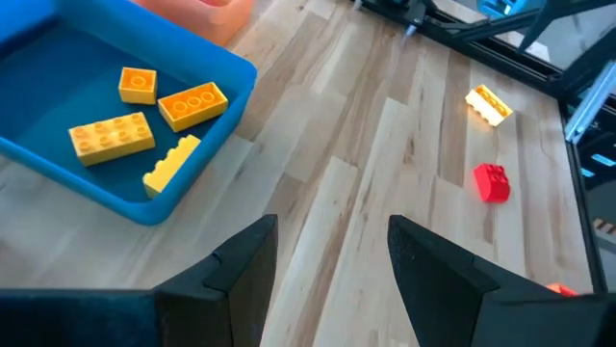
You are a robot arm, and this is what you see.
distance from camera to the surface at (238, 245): 8.0 cm
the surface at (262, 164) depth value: 34.2 cm
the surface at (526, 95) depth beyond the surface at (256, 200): 23.4 cm
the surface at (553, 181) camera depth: 45.8 cm
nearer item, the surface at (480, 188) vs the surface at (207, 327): the surface at (207, 327)
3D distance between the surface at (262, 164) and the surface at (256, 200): 4.4 cm
